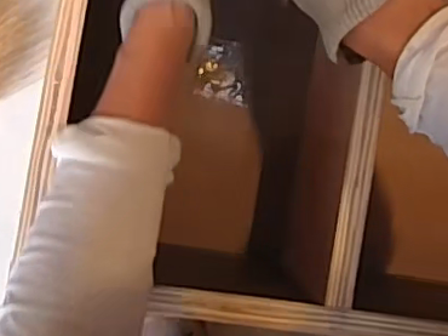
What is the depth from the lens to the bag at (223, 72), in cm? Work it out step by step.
Edge pixels: (220, 39), (220, 101)
Real span across the line of sight ≈ 5.2 cm
Span in pixels = 101 - 39 = 62 px
Focal length ≈ 680 px
Depth = focal length × real span / span in pixels = 680 × 5.2 / 62 = 57.0 cm
